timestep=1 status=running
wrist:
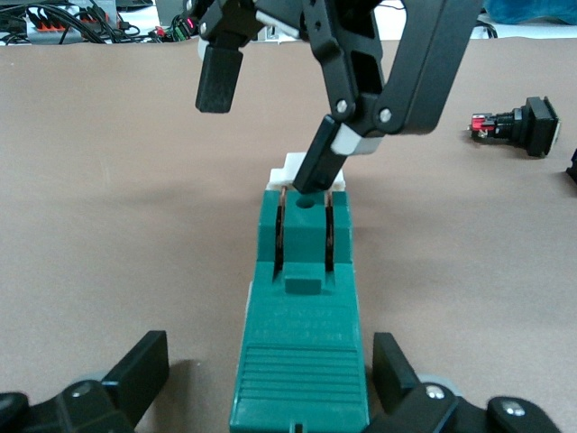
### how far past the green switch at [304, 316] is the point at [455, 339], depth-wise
Roughly 27 millimetres.

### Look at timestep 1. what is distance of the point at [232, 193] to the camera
Roughly 250 millimetres.

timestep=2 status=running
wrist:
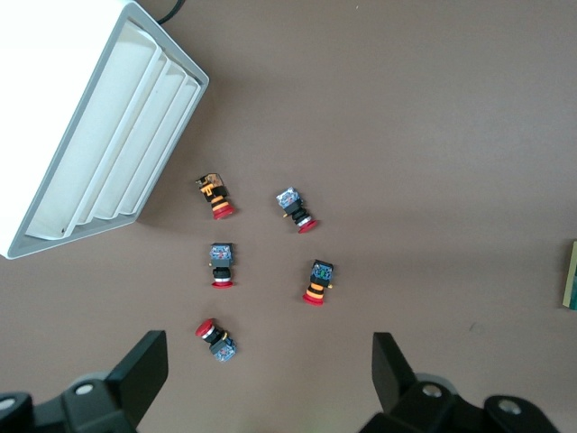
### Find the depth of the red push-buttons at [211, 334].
Roughly 637 millimetres.

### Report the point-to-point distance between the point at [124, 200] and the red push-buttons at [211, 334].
Roughly 282 millimetres.

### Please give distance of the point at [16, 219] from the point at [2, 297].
Roughly 435 millimetres.

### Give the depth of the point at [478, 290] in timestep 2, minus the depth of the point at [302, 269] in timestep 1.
492 millimetres.

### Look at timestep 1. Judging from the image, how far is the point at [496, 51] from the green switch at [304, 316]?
Roughly 609 millimetres.

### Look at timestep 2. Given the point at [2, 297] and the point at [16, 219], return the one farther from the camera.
The point at [2, 297].

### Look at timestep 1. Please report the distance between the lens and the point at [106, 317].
Roughly 168 millimetres.

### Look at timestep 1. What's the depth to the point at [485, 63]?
Roughly 497 millimetres.

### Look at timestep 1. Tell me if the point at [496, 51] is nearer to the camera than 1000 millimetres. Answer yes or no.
Yes.

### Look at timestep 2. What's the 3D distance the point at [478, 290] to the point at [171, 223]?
Roughly 571 millimetres.

